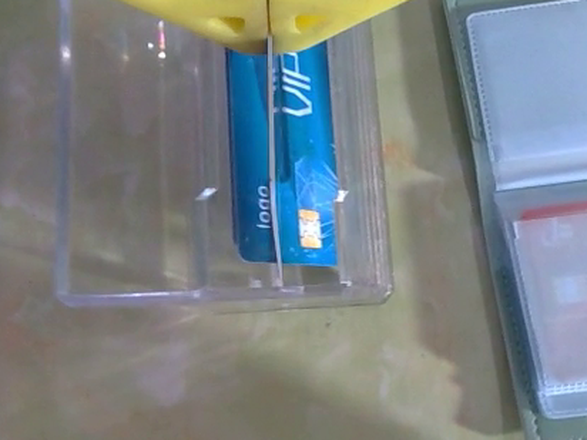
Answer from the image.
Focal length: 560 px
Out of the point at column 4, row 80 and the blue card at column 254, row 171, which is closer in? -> The blue card at column 254, row 171.
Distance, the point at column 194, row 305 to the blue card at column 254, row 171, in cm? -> 6.0 cm.
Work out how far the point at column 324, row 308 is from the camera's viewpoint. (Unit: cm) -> 18.3 cm.
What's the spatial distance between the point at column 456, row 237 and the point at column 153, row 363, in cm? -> 10.9 cm.
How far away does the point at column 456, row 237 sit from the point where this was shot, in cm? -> 18.6 cm.
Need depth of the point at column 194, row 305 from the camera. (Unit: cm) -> 18.4 cm.
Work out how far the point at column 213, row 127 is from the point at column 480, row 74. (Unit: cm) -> 9.2 cm.
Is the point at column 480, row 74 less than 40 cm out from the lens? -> Yes.
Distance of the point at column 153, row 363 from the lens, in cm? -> 18.1 cm.
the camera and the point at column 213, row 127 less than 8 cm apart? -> No.
